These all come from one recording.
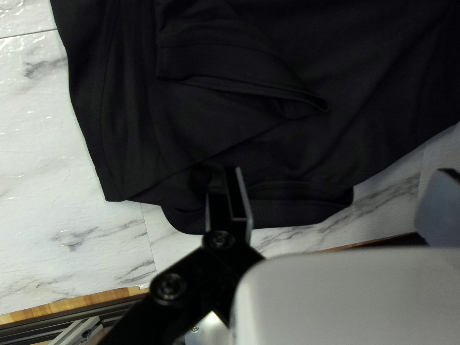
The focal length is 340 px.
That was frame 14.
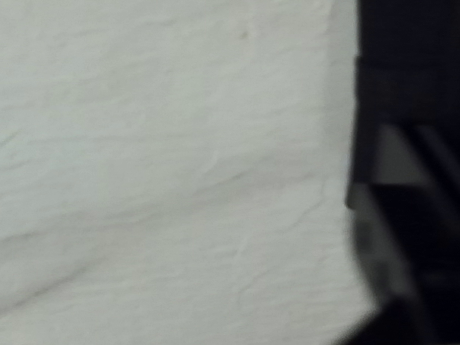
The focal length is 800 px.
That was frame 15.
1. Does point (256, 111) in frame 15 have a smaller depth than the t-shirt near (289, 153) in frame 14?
Yes
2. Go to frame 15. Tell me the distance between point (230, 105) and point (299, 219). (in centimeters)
Approximately 3.9 cm
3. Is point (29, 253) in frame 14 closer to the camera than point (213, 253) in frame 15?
No
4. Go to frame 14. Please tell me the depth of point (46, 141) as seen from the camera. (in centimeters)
Approximately 29.0 cm
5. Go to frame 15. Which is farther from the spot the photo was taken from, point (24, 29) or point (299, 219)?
Point (299, 219)
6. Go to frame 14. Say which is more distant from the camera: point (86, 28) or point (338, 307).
Point (86, 28)
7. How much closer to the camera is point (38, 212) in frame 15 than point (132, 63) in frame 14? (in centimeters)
7.9 cm
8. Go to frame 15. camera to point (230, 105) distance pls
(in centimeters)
Approximately 17.9 cm
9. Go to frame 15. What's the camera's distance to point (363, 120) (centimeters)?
Approximately 18.4 cm
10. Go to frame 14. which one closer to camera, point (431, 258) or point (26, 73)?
Point (431, 258)
